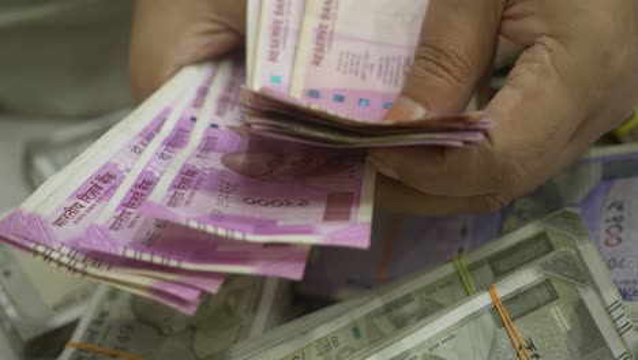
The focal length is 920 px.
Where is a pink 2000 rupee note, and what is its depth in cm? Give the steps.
Pixel: (267, 192)
Opposite edges: (161, 184), (371, 201)
Apparent size = √((371 − 161)² + (201 − 184)²) = 211 px
True size ≈ 6.4 cm
Distance from the camera = focal length × true size ÷ apparent size = 920 × 6.4 ÷ 211 = 27.9 cm
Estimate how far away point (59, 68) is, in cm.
41.9
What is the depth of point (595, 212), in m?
0.351
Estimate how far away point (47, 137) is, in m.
0.420
